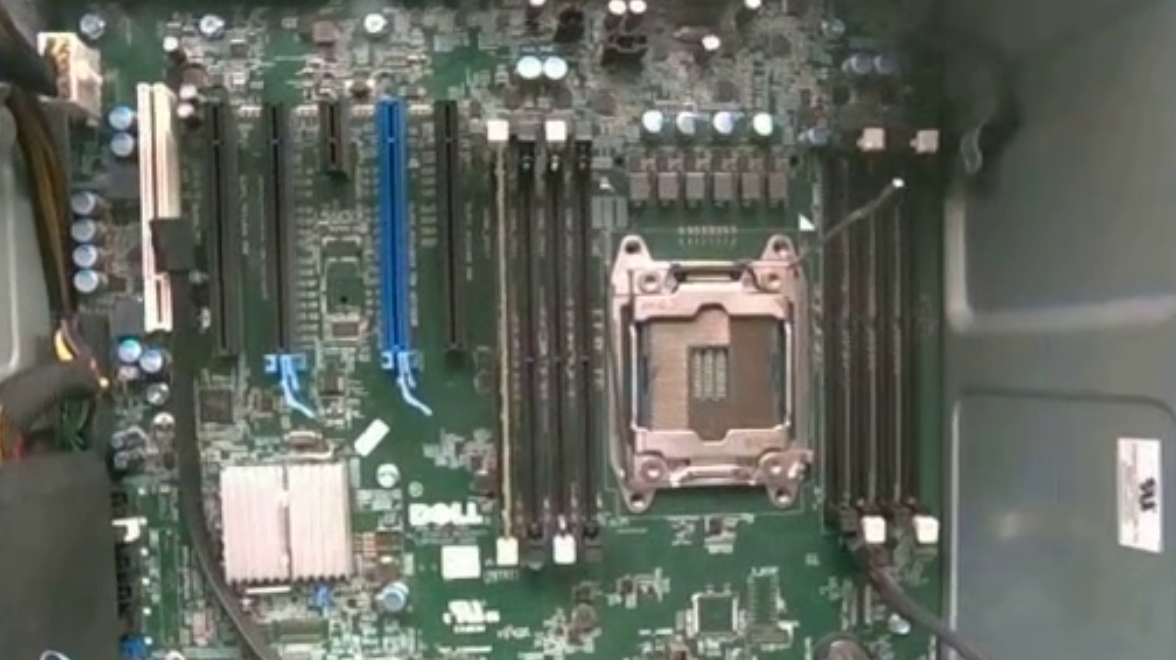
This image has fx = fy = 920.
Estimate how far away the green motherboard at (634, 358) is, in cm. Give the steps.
Physical size ~ 30.4 cm
Endpoints: (117, 388), (937, 342)
Apparent size = sqrt((937 - 117)**2 + (388 - 342)**2) = 821 px
Distance from the camera = focal length * physical size / apparent size = 920 * 30.4 / 821 = 34.1 cm
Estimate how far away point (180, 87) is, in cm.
32.6
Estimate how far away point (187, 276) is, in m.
0.315
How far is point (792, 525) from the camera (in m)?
0.349
